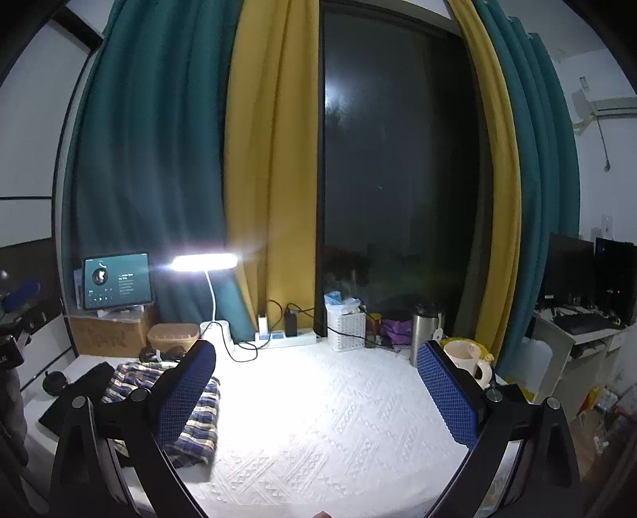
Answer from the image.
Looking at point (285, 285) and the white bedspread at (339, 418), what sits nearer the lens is the white bedspread at (339, 418).
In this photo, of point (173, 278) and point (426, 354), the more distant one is point (173, 278).
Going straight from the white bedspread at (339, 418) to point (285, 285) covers 43.0 cm.
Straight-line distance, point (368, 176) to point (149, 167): 69.2 cm.
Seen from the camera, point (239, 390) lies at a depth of 51.1 cm.
